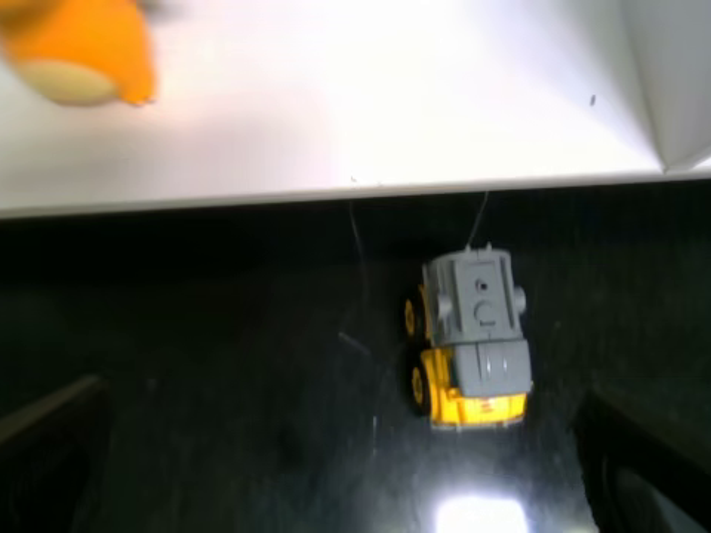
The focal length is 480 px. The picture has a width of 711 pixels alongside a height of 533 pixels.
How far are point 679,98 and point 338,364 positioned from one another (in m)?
0.232

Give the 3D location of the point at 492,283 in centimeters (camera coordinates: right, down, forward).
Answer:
(7.2, 0.9, 26.0)

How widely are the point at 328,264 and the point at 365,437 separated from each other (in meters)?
0.113

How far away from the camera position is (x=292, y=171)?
24.0 centimetres

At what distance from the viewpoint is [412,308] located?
32.0 cm

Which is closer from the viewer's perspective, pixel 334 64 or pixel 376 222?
pixel 334 64

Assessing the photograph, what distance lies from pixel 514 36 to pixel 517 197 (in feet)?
0.372

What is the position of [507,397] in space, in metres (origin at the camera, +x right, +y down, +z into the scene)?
(0.078, 0.068, 0.257)

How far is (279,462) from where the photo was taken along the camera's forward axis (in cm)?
29.1

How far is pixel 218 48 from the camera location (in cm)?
25.2

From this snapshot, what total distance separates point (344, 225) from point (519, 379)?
0.149 metres

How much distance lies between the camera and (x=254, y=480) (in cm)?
28.7

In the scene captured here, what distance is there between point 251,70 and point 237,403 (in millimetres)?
197

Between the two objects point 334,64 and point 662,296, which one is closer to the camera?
point 334,64

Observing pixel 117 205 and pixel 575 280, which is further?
pixel 575 280

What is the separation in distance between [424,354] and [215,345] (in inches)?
5.19

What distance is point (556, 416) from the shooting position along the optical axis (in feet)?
1.032

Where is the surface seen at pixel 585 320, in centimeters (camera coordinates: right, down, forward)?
(15.3, 3.6, 33.2)

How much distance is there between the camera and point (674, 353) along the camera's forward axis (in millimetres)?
333

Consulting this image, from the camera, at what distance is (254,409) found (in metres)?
0.297

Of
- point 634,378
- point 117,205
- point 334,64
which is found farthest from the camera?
point 634,378

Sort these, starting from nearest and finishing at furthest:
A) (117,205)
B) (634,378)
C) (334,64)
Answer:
(117,205)
(334,64)
(634,378)

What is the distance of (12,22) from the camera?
16.9cm
